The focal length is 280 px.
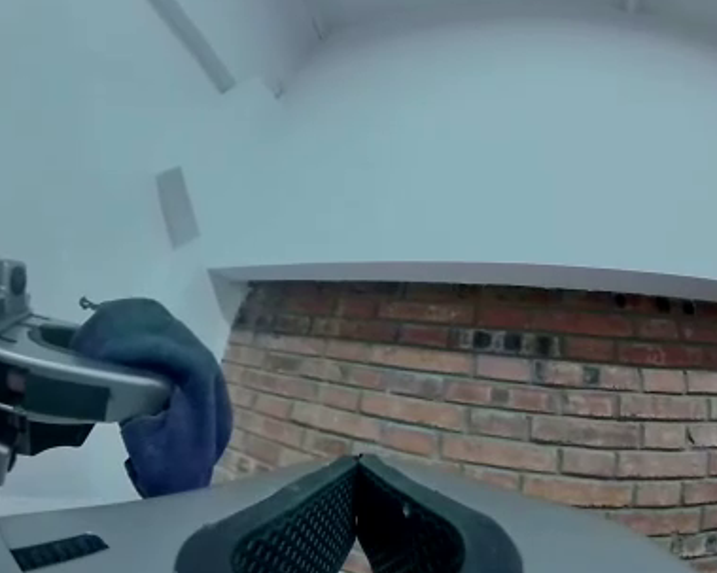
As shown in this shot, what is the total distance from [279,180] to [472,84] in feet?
2.268

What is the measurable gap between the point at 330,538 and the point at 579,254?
0.586m

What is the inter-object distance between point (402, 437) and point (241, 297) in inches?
25.98

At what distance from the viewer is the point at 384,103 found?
35.26 inches

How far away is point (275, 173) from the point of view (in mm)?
899

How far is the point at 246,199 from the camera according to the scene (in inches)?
34.85

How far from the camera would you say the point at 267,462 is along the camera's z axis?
621 millimetres

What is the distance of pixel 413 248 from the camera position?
58.2 cm

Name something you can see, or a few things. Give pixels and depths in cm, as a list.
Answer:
- white ledge (572, 282): 50.3 cm

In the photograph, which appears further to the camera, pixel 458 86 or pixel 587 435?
pixel 458 86

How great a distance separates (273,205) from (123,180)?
44.0 centimetres

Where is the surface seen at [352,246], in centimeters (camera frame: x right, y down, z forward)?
(-1.2, -8.9, 63.8)

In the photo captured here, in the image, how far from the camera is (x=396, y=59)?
1.054 metres

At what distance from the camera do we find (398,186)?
681mm

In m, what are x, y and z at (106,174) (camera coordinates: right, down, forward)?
(-0.681, -0.324, 0.619)

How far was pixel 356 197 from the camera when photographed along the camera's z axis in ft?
2.328

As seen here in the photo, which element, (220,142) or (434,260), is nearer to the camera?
(434,260)

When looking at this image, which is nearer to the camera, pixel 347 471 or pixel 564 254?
pixel 347 471
